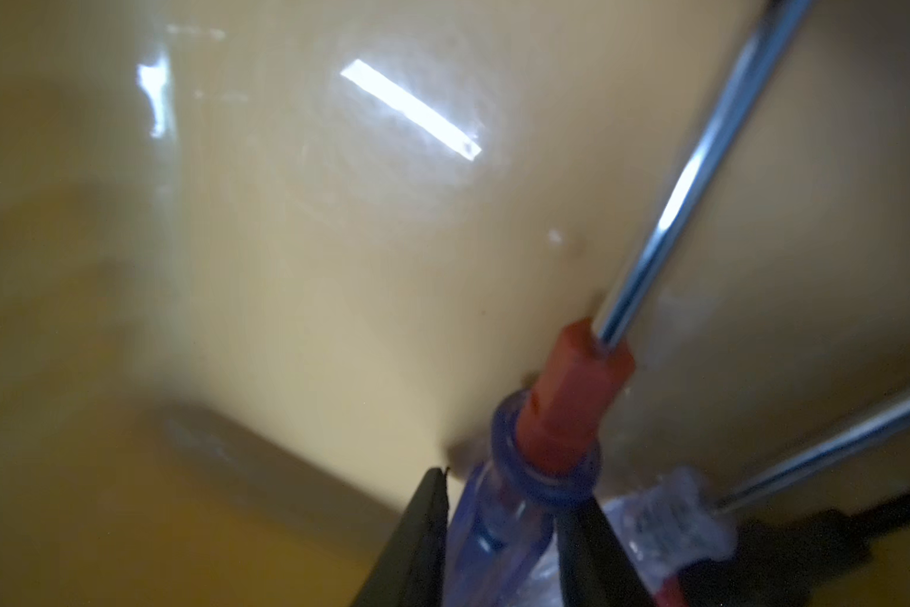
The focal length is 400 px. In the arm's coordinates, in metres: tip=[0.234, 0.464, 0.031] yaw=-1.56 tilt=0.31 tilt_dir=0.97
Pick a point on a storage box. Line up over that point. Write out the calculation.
Storage box: at (295, 246)
Where the gripper would land: (492, 507)
Gap right in the image ~ -0.039 m
Gap up in the image ~ 0.059 m
Image right, in the arm's axes = (cos(yaw), sin(yaw)) = (cos(-1.56), sin(-1.56)) = (0.011, -1.000)
Image up, in the arm's axes = (-sin(yaw), cos(yaw)) = (1.000, 0.011)
Move = gap right * image right + gap up * image up = -0.039 * (0.011, -1.000) + 0.059 * (1.000, 0.011) = (0.059, 0.040) m
Goal = tip + move = (0.234, 0.464) + (0.059, 0.040) = (0.293, 0.504) m
Distance to move = sqrt(0.059**2 + 0.040**2) = 0.071 m
Lined up before the move (within 0.02 m)? 0.071 >= 0.02, so no
